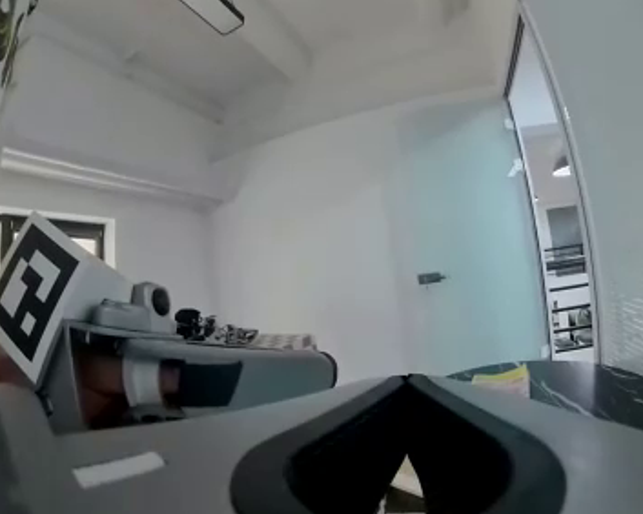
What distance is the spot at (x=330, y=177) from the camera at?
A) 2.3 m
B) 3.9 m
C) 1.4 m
A
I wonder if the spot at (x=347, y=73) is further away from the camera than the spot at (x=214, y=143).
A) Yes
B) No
B
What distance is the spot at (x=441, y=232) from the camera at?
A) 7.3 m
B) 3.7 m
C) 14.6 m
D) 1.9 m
D
